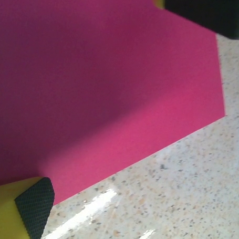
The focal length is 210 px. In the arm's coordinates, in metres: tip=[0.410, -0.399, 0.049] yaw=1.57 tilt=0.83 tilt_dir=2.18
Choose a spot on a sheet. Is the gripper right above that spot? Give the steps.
Sheet: pixel (84, 81)
Spot straight below the gripper: (110, 169)
Gap right in the image: about -0.015 m
Gap up in the image: about 0.050 m
Image right, in the arm's axes = (cos(yaw), sin(yaw)) = (cos(1.57), sin(1.57)) = (0.001, 1.000)
Image up, in the arm's axes = (-sin(yaw), cos(yaw)) = (-1.000, 0.001)
Move = gap right * image right + gap up * image up = -0.015 * (0.001, 1.000) + 0.050 * (-1.000, 0.001) = (-0.050, -0.015) m
Target = tip + move = (0.410, -0.399) + (-0.050, -0.015) = (0.360, -0.414) m
Distance to move = sqrt((-0.050)^2 + (-0.015)^2) = 0.052 m
Lined up (within 0.02 m)? 0.052 >= 0.02, so no
